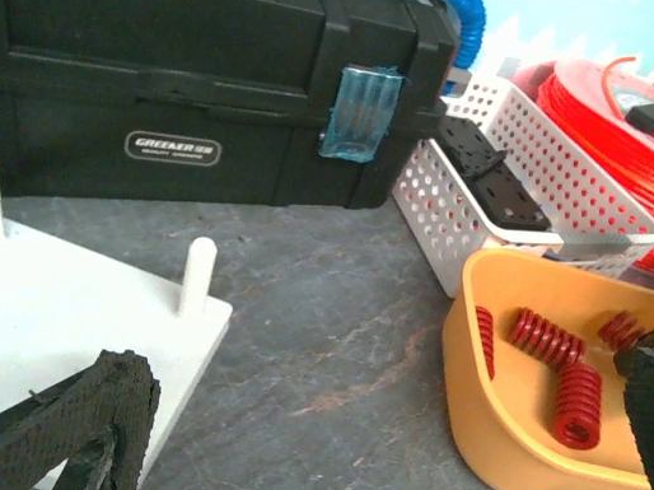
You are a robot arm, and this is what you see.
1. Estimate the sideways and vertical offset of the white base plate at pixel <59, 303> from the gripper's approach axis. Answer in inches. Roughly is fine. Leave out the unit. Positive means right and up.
[-7, -3]
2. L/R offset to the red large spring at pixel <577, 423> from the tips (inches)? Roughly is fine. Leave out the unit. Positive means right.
5
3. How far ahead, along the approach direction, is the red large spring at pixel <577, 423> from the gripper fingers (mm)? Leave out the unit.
167
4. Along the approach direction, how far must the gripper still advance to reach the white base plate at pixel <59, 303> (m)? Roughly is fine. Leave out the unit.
0.15
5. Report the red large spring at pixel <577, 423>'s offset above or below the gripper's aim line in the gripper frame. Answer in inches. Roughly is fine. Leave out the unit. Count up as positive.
-7
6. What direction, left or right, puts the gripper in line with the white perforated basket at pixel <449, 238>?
right
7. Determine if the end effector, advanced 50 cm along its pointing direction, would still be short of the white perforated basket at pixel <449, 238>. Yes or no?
No
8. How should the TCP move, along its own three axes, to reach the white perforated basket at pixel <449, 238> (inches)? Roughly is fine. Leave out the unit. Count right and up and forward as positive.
[2, -4, 11]
